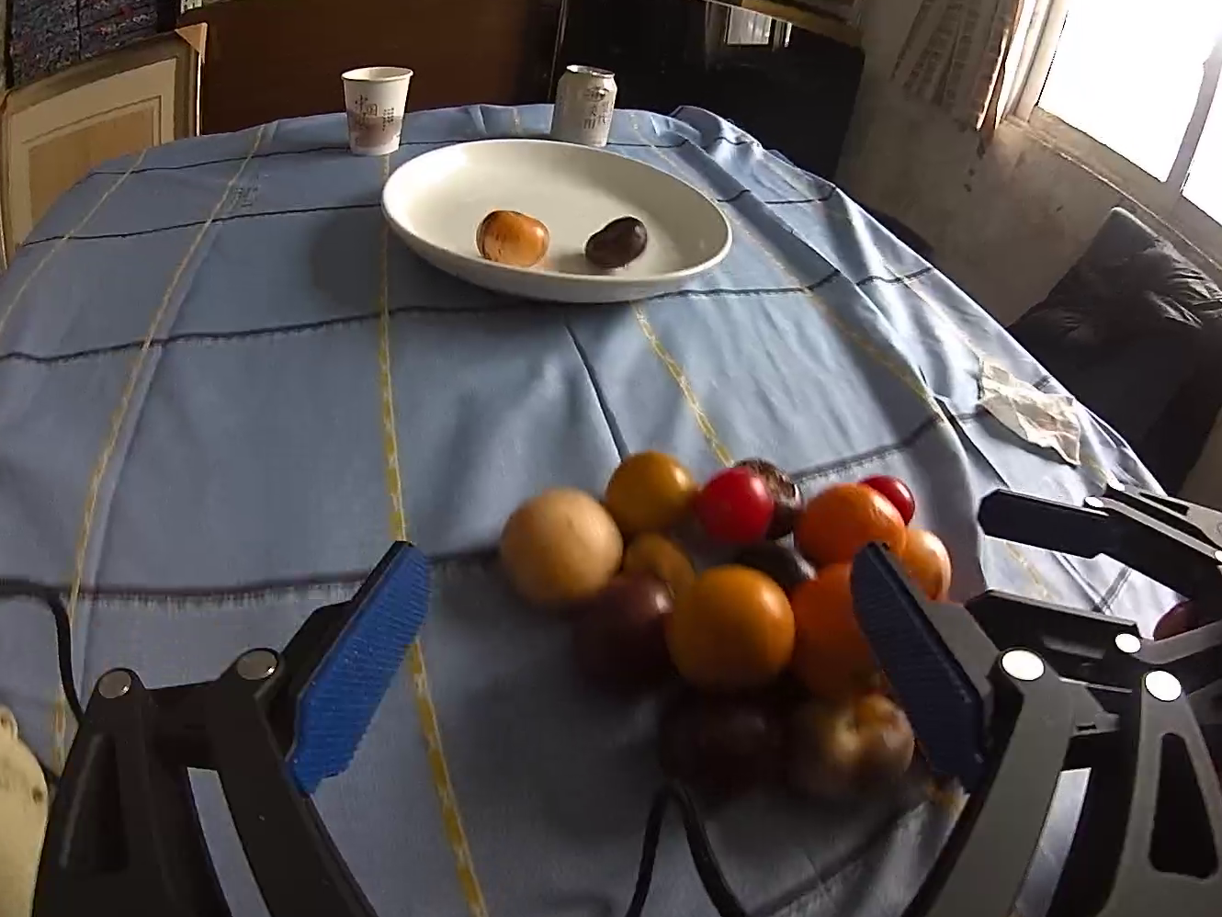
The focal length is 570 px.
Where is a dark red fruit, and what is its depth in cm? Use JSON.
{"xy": [736, 506], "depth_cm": 20.7}
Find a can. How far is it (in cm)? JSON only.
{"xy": [588, 92], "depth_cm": 53.8}
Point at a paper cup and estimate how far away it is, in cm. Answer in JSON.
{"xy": [379, 87], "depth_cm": 44.2}
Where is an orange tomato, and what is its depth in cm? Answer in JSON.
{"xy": [842, 519], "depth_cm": 20.9}
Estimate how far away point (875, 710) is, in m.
0.151
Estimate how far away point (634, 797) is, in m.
0.146
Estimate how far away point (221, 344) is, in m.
0.256
